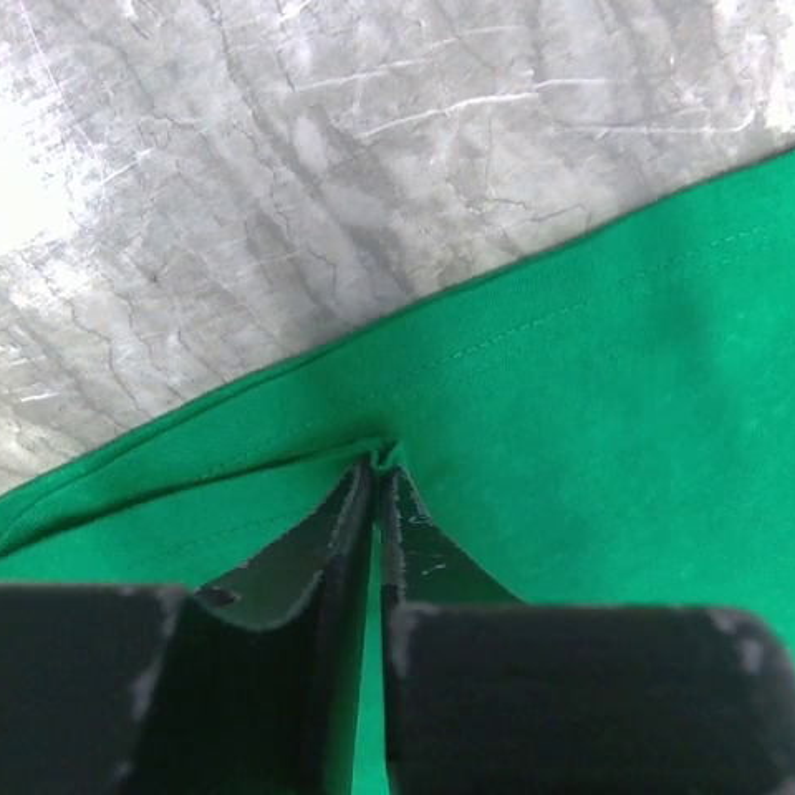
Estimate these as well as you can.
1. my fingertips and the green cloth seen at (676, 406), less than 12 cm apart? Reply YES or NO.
YES
